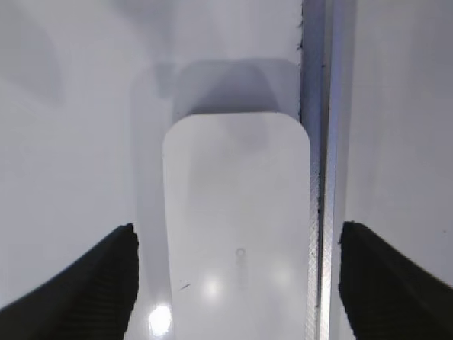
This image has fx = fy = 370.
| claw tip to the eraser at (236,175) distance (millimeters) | 48 |
